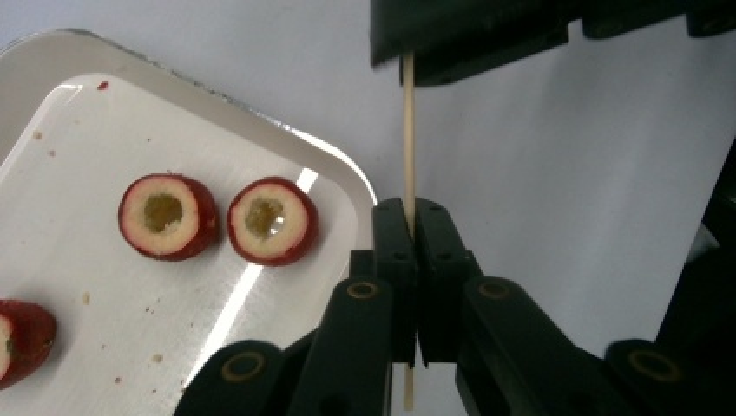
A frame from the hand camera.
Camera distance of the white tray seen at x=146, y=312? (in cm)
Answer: 13.7 cm
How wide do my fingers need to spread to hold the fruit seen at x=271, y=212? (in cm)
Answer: 2.7 cm
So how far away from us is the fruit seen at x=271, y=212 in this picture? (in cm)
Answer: 12.7 cm
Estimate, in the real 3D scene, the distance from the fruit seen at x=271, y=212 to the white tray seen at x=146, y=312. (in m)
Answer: 0.062 m
